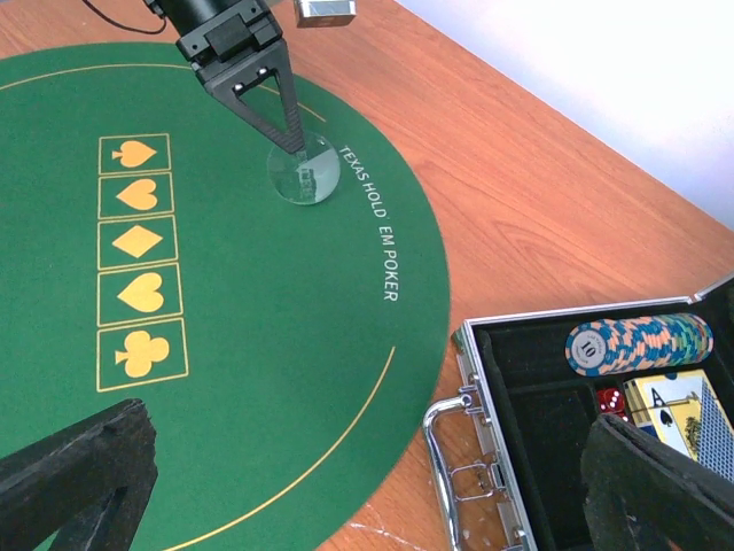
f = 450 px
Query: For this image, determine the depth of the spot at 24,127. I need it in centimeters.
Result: 37.3
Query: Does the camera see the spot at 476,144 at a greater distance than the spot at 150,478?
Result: yep
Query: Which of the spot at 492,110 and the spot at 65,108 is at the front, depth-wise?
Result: spot at 65,108
